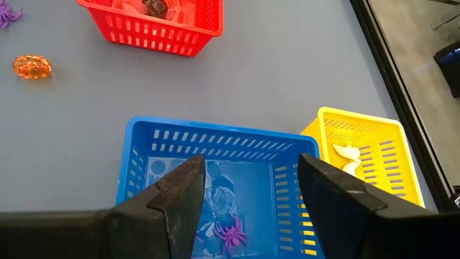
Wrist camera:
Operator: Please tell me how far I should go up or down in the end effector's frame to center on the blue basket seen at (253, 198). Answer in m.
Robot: Down: 0.085 m.
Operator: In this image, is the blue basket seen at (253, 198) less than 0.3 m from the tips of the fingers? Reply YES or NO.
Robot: YES.
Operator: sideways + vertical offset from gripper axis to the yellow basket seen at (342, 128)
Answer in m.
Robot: Right: 0.111 m, down: 0.032 m.
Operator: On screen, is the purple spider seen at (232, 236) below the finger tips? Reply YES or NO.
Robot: YES.
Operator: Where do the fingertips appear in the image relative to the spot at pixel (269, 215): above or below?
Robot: Above.
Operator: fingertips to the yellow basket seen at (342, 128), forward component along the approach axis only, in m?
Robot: Approx. 0.138 m.
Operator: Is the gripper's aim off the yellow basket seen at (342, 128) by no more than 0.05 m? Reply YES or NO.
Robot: NO.
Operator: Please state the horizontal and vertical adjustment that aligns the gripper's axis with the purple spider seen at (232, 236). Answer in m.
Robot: Left: 0.007 m, down: 0.101 m.
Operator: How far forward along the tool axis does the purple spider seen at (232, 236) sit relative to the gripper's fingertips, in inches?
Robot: Approximately 2.3 in.
